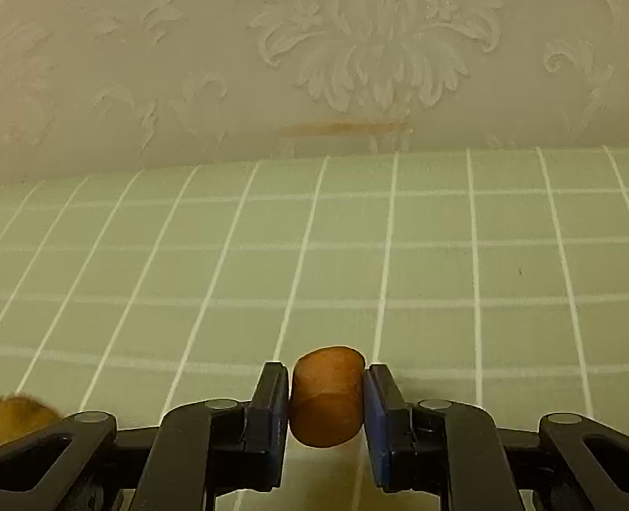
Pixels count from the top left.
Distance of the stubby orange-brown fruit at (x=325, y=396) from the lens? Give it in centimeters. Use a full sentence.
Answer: The stubby orange-brown fruit at (x=325, y=396) is at a depth of 12.4 centimeters.
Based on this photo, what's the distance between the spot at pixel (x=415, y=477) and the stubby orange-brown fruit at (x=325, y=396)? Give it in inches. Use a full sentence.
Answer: The vector from the spot at pixel (x=415, y=477) to the stubby orange-brown fruit at (x=325, y=396) has a length of 1.4 inches.
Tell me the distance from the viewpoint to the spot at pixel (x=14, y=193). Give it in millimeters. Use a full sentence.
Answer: From the lens, the spot at pixel (x=14, y=193) is about 353 millimeters away.
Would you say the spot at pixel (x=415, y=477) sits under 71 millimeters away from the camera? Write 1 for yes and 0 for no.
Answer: 0
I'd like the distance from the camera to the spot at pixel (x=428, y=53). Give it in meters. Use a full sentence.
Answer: The spot at pixel (x=428, y=53) appears at a camera distance of 0.291 meters.
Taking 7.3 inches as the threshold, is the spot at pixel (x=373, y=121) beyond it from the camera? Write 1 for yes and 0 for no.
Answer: 1
